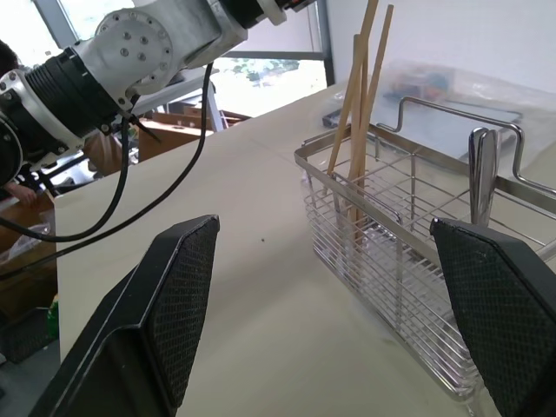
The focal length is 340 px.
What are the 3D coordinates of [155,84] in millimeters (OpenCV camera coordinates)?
(-85, -89, 245)

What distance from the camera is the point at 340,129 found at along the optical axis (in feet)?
1.024

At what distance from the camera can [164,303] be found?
63 millimetres

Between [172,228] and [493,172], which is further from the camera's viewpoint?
[493,172]

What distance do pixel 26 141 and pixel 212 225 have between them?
0.216 metres

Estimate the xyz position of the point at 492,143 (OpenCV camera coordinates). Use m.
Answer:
(0.139, -0.041, 0.216)

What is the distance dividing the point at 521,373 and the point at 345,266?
29.5 cm

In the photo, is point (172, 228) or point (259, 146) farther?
point (259, 146)

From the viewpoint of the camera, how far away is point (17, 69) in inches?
9.21

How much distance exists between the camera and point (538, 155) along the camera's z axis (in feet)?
1.561

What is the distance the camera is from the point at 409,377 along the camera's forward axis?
0.271 metres

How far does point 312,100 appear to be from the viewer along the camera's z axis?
80.6 centimetres

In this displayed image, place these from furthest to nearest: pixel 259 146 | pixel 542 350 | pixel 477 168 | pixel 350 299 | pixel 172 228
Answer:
pixel 259 146 → pixel 350 299 → pixel 477 168 → pixel 172 228 → pixel 542 350

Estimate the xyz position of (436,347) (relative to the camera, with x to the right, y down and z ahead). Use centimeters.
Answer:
(12.6, 10.8, 26.4)

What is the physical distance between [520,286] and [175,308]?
66 millimetres

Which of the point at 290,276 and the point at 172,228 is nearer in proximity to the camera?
the point at 172,228

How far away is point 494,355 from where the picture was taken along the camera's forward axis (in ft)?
0.231

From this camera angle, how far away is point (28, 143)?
23.9cm

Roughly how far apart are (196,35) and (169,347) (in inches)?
9.11

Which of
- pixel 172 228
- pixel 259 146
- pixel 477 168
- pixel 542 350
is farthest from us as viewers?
pixel 259 146

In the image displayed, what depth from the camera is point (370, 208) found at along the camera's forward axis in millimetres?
237

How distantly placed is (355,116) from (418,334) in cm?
19.7

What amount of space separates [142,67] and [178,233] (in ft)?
0.654
